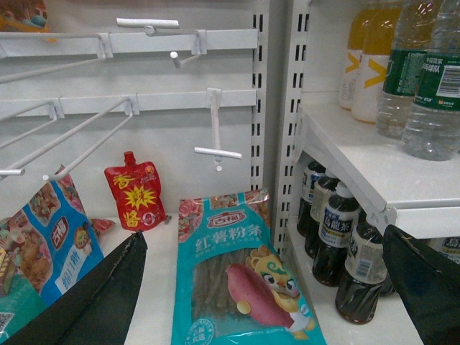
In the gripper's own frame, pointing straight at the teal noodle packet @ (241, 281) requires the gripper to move down.
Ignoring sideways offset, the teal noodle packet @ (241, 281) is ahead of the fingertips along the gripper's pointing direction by 217mm.
